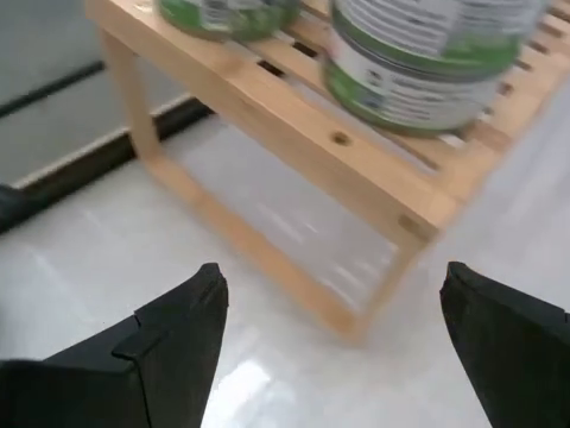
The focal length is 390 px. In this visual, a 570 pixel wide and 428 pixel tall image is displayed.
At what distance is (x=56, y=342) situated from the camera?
0.909ft

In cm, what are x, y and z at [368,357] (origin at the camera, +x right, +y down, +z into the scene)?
(6.3, 10.7, 28.3)

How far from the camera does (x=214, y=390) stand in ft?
0.873

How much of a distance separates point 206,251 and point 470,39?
0.252 m

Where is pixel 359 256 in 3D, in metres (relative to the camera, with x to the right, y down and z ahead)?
(0.065, 0.037, 0.331)

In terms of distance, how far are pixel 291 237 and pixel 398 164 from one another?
7.32 inches

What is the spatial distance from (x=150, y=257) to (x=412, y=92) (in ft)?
0.816

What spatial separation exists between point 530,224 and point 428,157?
10.39 inches

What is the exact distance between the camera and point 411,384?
0.273 m

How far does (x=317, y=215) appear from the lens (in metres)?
0.353

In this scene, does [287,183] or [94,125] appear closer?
[287,183]

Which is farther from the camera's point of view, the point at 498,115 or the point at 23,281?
the point at 23,281

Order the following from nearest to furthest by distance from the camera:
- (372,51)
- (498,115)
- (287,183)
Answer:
(372,51)
(498,115)
(287,183)

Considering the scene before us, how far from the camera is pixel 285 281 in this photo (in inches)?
12.04

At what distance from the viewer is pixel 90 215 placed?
0.336 metres

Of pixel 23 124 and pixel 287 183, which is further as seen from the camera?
pixel 23 124

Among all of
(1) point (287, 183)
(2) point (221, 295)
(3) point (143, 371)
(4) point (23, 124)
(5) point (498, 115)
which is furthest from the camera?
(4) point (23, 124)

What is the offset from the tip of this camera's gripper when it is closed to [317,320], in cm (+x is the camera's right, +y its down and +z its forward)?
(1.2, 6.2, 18.8)

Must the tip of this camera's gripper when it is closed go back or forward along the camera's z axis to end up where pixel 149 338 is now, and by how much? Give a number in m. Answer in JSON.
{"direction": "back", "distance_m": 0.043}

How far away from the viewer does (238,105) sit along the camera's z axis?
0.190 meters

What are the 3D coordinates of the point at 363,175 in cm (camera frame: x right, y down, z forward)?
(3.3, -1.6, 15.7)

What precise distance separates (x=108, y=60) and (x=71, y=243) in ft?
0.495

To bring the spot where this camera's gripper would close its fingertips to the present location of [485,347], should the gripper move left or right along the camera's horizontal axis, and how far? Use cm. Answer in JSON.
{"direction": "right", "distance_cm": 3.0}

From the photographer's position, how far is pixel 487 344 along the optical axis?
0.266ft

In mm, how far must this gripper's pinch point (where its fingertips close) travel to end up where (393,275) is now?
89

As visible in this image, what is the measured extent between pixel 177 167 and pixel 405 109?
0.251 meters

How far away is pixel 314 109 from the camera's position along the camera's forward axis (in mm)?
177
